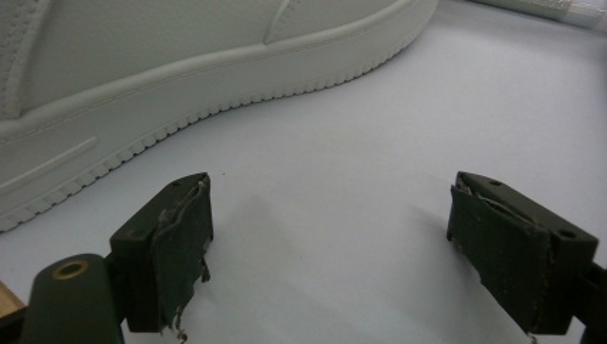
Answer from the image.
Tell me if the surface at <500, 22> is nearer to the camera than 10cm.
Nope
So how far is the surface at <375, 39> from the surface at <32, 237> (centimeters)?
15.2
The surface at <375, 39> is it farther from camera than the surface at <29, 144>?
Yep
